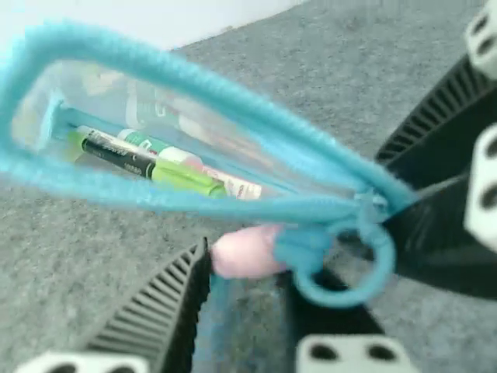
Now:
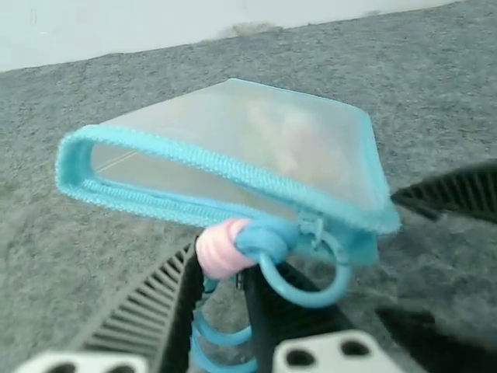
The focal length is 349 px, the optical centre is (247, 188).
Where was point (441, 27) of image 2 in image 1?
[287, 31]
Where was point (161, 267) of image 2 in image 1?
on the gripper
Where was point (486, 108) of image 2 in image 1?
[332, 95]
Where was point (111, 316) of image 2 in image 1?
on the gripper
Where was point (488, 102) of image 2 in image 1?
[333, 89]
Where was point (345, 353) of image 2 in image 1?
on the gripper
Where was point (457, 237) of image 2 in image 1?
hidden
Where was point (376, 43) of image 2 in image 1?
[234, 57]
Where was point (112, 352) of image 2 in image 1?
on the gripper
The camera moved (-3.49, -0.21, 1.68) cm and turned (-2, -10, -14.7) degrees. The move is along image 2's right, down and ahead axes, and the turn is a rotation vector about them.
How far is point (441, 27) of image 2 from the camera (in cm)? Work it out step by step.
Match in image 1: (287, 31)
Lens distortion: small
With the camera's turn undone = (287, 31) rotated by (2, 10, 14.7) degrees = (395, 33)
Disparity in x = 395 − 441 = -46 px
Pixels from centre = 395 − 247 = 148 px
Depth = (focal length × move right − pixels from centre × move ahead) ÷ disparity = (349 × (-3.49) − 148 × 1.68) ÷ (-46) = (-1218.01 − 248.64) ÷ (-46) = -1466.65 ÷ (-46) = 31.9 cm
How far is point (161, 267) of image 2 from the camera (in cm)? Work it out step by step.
Match in image 1: it moves with the camera, so can't triangulate
Estimated depth ≈ 10.8 cm
